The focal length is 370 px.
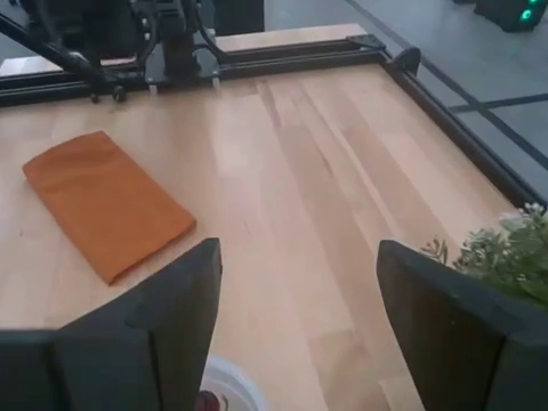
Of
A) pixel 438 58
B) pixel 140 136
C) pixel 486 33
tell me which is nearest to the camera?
pixel 140 136

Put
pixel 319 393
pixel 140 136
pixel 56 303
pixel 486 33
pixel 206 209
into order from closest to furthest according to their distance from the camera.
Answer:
pixel 319 393 < pixel 56 303 < pixel 206 209 < pixel 140 136 < pixel 486 33

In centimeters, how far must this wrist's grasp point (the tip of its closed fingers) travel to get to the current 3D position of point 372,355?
24.9

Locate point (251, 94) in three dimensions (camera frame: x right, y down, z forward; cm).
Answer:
(-3.8, -18.7, 62.1)

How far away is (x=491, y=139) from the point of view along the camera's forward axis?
1915 millimetres

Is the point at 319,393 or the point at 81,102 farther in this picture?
the point at 81,102

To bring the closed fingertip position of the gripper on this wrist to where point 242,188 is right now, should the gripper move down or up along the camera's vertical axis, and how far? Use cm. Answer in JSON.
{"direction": "up", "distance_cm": 3.9}

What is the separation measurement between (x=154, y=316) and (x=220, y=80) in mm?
643

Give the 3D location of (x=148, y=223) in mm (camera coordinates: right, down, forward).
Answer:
(-140, 20, 413)

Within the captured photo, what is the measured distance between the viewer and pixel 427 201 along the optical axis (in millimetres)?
449

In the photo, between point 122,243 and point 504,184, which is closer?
point 122,243

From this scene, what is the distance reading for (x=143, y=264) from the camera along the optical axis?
38.2 cm

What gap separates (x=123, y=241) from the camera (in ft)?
1.296

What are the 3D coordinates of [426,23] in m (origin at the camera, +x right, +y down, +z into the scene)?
(1.215, -1.454, 2.963)

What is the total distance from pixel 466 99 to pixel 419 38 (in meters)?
0.863

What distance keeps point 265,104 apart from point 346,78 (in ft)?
0.552

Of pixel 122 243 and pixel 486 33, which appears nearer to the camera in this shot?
pixel 122 243

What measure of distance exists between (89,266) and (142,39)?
26.6cm

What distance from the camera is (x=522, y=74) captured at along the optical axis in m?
2.386

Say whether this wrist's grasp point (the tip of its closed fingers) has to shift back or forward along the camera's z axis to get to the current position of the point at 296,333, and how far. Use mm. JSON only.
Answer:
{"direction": "forward", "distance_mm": 223}

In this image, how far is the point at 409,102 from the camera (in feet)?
1.987

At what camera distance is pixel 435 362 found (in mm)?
79

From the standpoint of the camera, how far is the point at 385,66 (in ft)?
2.202

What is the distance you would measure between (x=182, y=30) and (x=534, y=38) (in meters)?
3.167

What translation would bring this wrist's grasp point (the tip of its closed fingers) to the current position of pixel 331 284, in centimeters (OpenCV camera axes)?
(4.9, 6.0, 25.8)

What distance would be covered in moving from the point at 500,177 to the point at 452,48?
263.2 centimetres

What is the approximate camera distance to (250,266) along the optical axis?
38.2cm
